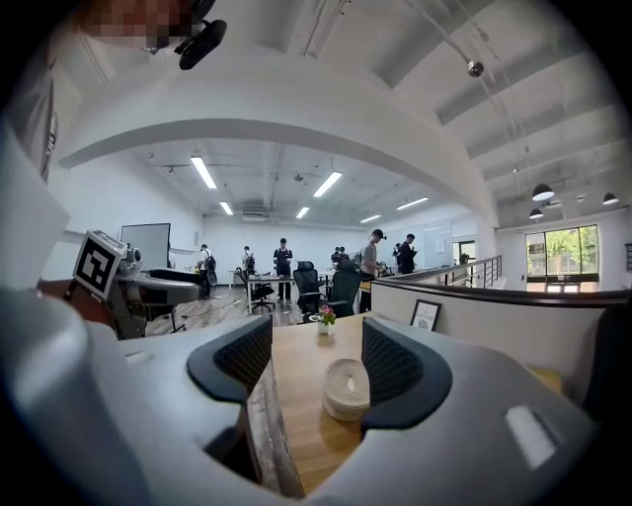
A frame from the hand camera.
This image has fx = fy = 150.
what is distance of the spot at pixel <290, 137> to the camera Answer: 103.0 cm.
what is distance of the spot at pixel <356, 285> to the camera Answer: 171.8 cm.
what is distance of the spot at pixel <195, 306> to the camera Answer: 302.1 cm.
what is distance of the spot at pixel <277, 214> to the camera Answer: 569.0 cm.
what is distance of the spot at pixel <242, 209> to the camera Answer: 545.7 cm.
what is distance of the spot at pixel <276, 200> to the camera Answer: 529.1 cm.
